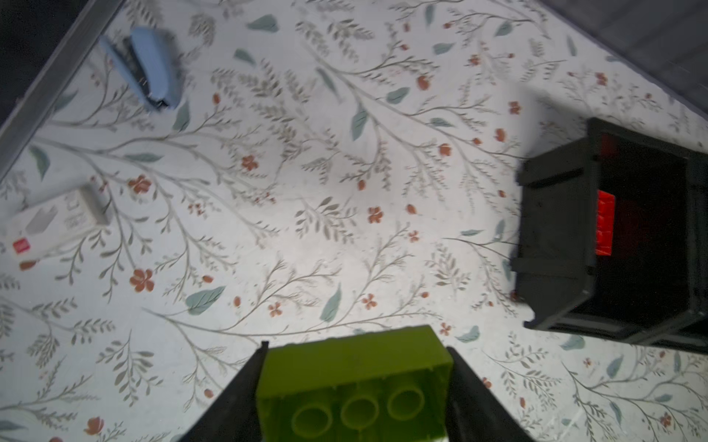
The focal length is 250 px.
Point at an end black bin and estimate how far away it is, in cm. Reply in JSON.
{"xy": [632, 295], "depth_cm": 26.5}
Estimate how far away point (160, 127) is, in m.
0.219
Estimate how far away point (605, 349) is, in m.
0.284
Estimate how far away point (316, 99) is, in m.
0.249
